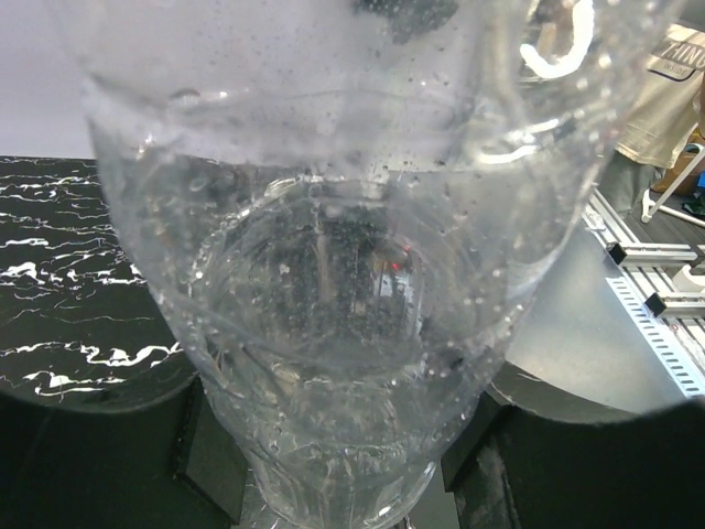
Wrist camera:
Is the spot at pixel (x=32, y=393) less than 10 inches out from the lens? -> No.
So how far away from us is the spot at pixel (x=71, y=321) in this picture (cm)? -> About 51.5 centimeters from the camera.
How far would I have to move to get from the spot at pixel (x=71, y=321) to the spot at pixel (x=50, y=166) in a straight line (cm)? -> ~34.2 centimeters
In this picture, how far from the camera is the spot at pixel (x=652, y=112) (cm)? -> The camera is 104.9 centimeters from the spot at pixel (x=652, y=112).
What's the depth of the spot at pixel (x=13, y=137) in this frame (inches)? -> 28.8 inches or so.
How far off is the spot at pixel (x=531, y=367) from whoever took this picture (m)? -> Approximately 0.557 meters.
